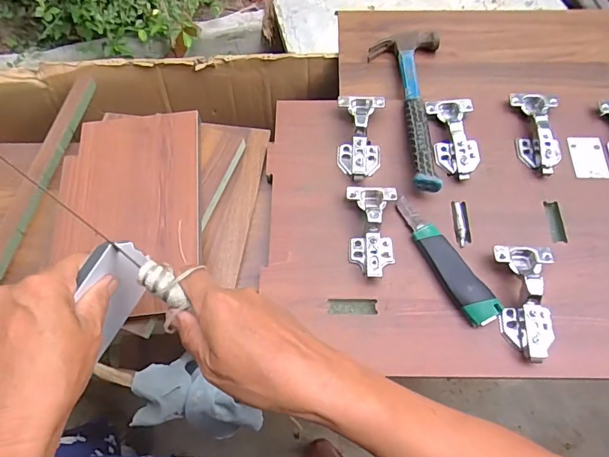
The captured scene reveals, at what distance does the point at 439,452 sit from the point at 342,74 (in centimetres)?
50.4

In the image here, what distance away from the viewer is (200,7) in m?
1.405

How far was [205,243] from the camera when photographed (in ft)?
1.717

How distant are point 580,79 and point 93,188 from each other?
64.4 cm

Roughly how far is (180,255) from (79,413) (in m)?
0.637

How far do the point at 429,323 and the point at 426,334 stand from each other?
13mm

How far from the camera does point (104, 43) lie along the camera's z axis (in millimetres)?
1219

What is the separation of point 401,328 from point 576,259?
0.690 ft

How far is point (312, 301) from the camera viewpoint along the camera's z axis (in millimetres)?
487

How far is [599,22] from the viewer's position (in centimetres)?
62.5

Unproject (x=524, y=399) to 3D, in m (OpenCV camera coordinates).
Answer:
(0.469, 0.364, 0.939)

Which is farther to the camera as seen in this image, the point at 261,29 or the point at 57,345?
the point at 261,29

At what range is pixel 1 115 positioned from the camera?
2.236 feet

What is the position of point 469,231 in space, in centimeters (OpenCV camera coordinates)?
(19.1, 0.4, 50.8)

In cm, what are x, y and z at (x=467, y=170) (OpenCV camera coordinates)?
(19.3, -6.9, 52.2)

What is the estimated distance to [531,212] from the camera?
20.56 inches

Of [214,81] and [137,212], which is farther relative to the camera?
[214,81]

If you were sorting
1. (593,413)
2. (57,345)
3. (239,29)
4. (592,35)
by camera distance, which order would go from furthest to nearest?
(239,29) > (593,413) > (592,35) > (57,345)

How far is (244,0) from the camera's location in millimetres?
1428

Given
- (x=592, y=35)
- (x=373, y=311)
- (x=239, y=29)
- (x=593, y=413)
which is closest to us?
(x=373, y=311)

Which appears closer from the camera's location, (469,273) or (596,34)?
(469,273)

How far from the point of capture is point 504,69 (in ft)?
1.924

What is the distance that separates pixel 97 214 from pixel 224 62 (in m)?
0.293
